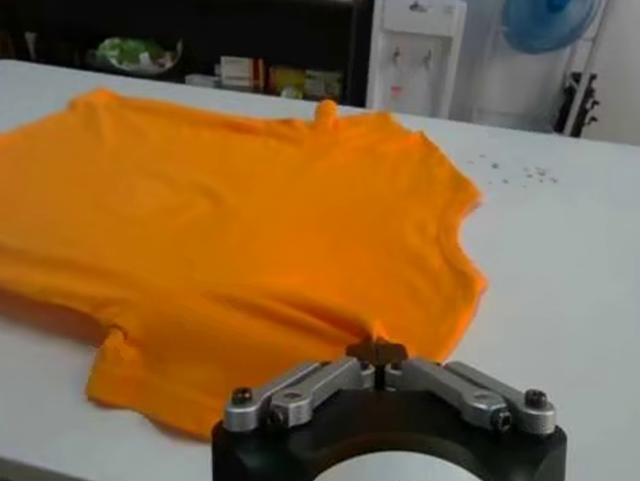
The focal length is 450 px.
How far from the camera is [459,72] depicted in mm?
1753

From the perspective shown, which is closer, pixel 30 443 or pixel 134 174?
pixel 30 443

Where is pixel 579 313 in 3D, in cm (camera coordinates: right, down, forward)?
(19.3, 5.4, 31.7)

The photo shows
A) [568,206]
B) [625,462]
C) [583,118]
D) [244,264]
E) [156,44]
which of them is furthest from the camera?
[156,44]

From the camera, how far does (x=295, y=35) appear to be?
1850mm

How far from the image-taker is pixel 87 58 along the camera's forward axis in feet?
6.546

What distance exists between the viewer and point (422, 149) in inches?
21.87

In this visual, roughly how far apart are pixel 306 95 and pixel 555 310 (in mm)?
1647

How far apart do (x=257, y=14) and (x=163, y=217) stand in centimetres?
169.8

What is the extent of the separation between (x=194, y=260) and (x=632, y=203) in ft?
1.492

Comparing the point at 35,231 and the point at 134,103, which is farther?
the point at 134,103

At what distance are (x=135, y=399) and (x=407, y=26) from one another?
4.714 ft

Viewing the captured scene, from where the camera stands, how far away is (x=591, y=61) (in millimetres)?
1356

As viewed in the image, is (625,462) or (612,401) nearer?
(625,462)

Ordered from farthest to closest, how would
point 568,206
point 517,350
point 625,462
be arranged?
1. point 568,206
2. point 517,350
3. point 625,462

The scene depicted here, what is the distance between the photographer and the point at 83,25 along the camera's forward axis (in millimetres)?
2079

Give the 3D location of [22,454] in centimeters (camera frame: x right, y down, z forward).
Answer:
(-14.5, 10.5, 22.8)

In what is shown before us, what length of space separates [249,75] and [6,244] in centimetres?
169.2

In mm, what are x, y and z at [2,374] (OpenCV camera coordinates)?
(-182, 77, 268)

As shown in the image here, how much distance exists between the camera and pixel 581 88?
1412mm

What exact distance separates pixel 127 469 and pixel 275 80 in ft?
6.058

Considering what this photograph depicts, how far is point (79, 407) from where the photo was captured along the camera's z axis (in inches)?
9.86

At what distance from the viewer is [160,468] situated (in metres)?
0.223
